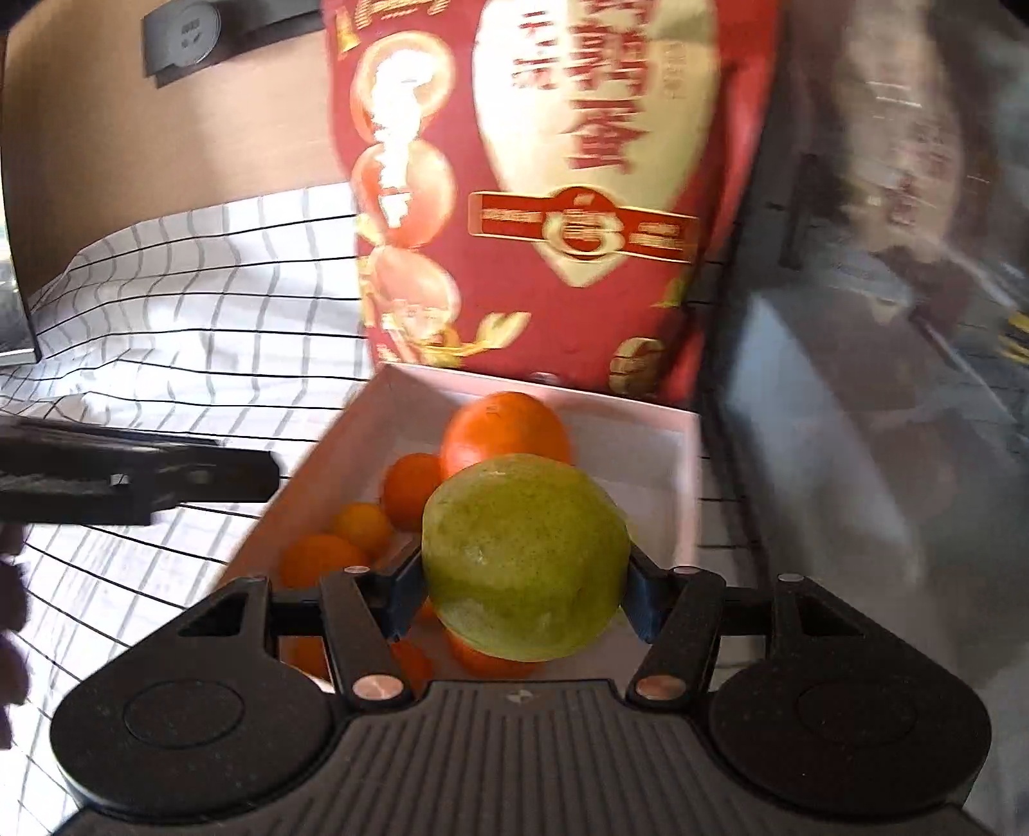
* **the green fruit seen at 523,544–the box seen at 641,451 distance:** 18.5 cm
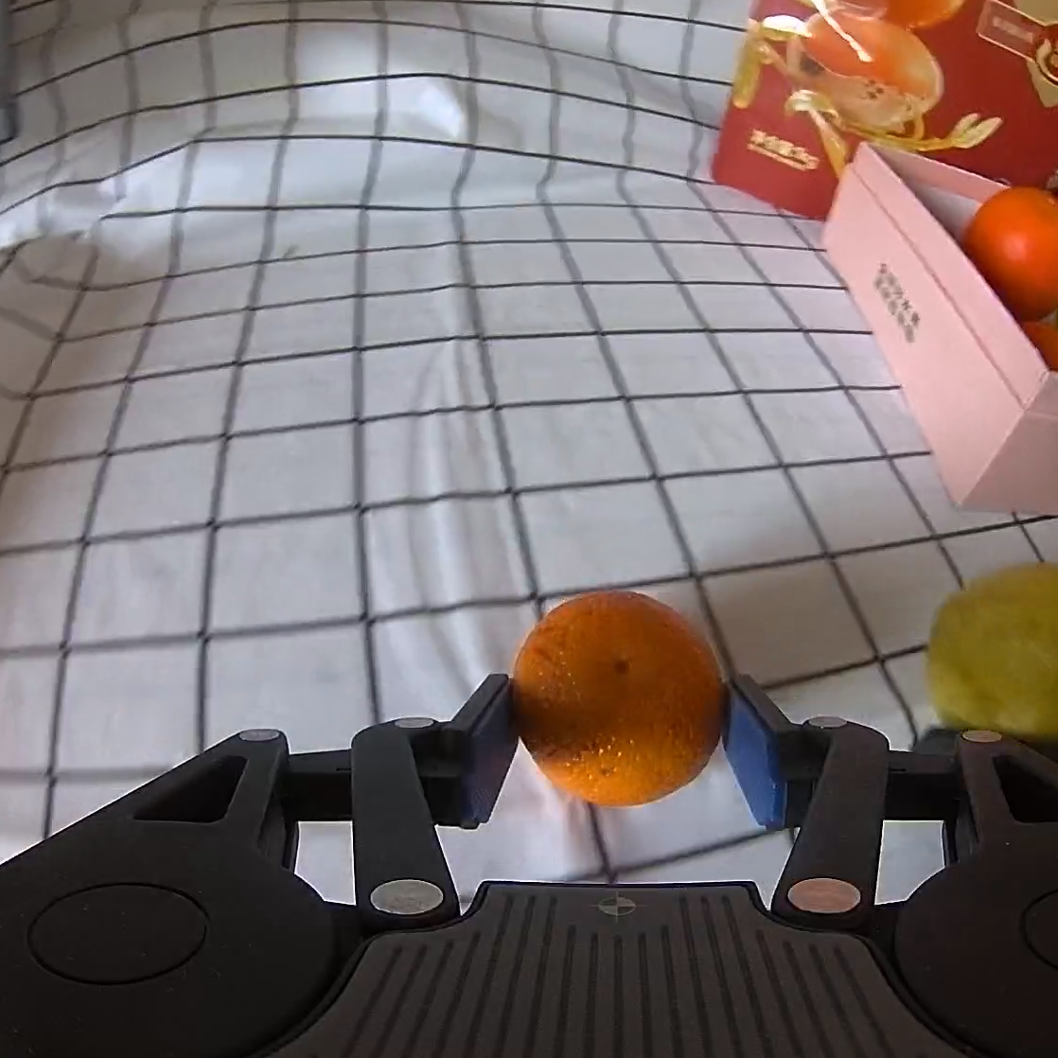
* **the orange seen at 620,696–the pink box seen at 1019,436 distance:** 17.5 cm
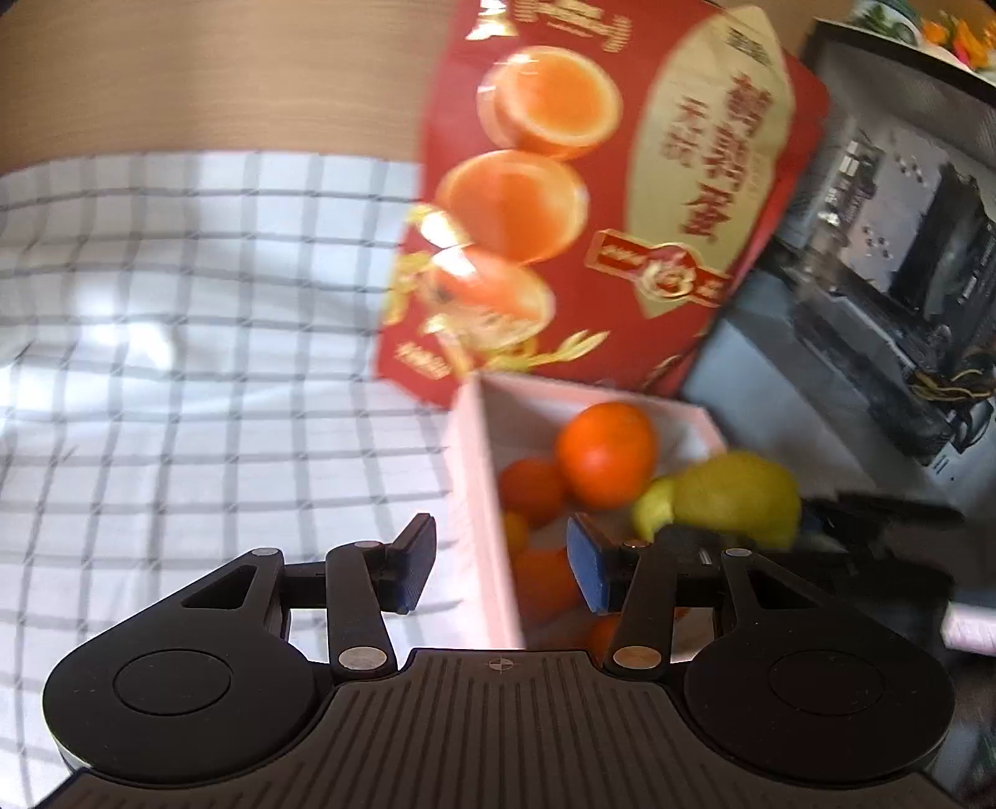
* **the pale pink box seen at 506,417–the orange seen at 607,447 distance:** 7.3 cm
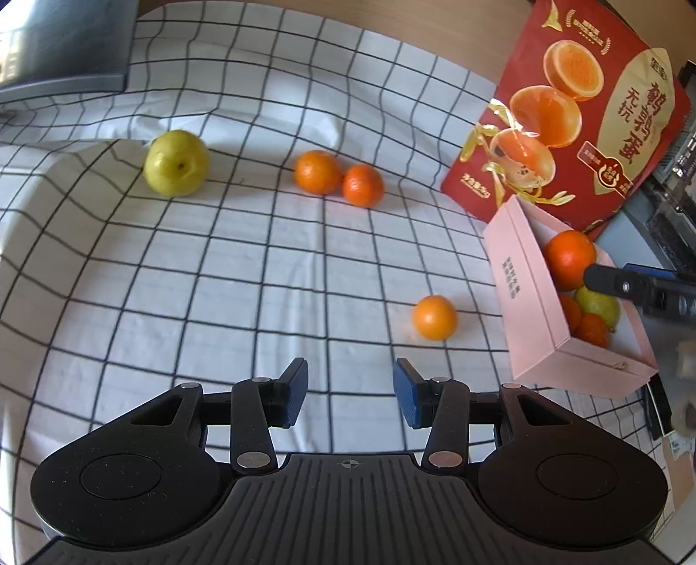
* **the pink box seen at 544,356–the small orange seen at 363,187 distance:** 21.6 cm
